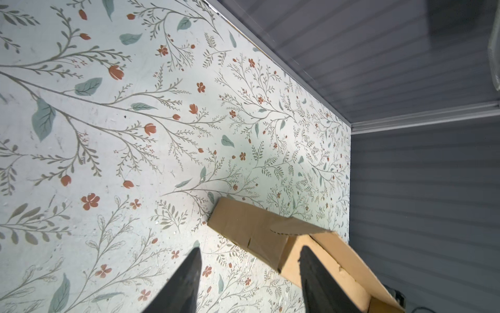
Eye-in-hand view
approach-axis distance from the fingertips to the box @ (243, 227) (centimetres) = 10.7
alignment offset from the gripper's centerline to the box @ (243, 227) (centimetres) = left: 0.6; down: 9.4
